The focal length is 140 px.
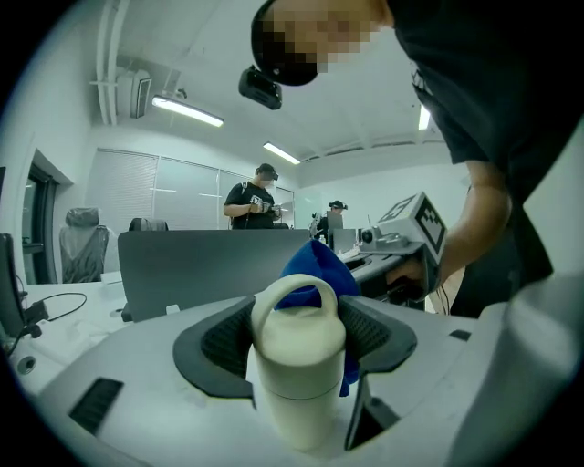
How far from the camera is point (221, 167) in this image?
250.7 cm

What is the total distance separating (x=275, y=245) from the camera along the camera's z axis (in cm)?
58.7

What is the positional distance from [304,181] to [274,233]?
436.0 cm

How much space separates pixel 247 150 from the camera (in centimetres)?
298.3

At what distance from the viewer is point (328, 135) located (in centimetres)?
314.0

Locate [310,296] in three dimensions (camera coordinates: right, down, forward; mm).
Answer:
(13, 55, 108)

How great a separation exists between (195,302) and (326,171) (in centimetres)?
454.5

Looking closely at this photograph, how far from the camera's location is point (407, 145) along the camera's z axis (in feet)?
8.88

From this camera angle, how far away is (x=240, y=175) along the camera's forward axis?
9.443 ft

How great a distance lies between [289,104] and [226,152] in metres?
1.66

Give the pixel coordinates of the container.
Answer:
[297, 364]

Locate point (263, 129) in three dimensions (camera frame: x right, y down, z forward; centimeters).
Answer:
(-79.6, -254.6, 289.5)

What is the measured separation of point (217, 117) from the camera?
63.40 inches

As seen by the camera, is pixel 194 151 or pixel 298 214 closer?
pixel 194 151

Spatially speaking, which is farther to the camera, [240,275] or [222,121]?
[222,121]

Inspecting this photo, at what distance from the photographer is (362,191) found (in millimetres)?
3510

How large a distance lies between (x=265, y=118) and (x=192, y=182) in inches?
82.16

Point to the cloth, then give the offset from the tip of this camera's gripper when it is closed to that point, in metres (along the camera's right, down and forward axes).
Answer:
(315, 264), offset (0.010, -0.022, 0.014)

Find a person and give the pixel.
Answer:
(255,195)

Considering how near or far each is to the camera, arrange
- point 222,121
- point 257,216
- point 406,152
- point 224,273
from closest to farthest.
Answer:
1. point 224,273
2. point 257,216
3. point 222,121
4. point 406,152
